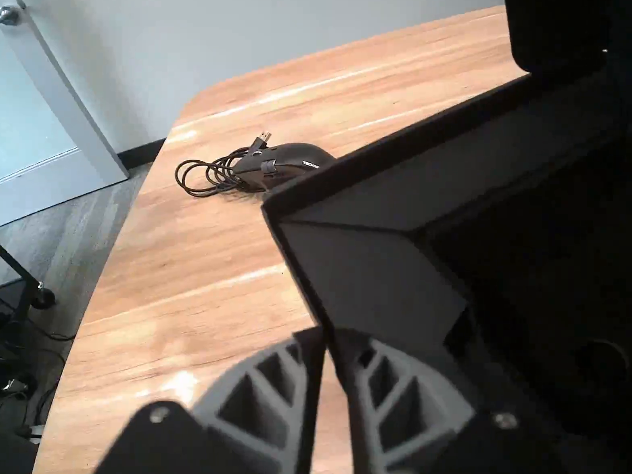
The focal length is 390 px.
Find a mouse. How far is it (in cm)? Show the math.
Pixel: (265, 168)
Edge pixels: (241, 178), (317, 146)
Span in the image = sqrt((317 - 241)**2 + (178 - 146)**2) = 82 px
Actual span ~ 8.7 cm
Distance = focal length * actual span / span in the image = 390 * 8.7 / 82 = 41.4 cm
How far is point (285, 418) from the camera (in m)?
0.077
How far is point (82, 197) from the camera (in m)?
2.118
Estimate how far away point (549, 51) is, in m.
0.183
